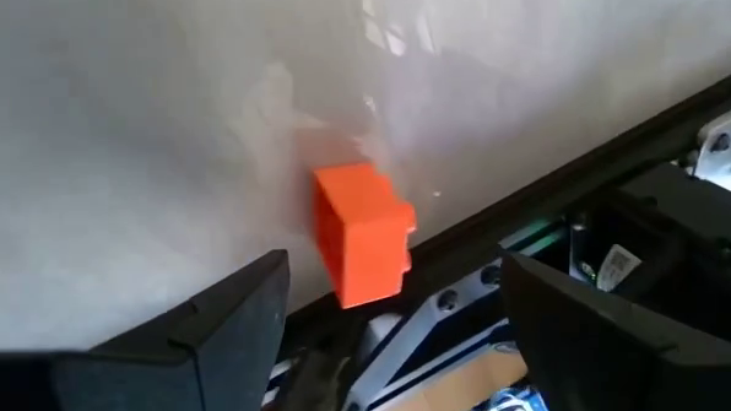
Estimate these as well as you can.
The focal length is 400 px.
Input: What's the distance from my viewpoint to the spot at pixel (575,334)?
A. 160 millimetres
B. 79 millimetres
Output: B
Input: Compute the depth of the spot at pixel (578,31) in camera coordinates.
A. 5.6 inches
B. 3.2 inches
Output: A
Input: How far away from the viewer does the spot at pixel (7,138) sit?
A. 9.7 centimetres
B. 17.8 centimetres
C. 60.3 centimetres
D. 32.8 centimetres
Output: A
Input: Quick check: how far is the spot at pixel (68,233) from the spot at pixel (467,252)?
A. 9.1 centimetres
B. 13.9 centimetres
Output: B
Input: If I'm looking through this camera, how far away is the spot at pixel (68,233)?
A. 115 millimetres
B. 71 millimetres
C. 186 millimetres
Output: A
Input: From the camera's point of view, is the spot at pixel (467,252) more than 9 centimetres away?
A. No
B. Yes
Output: B
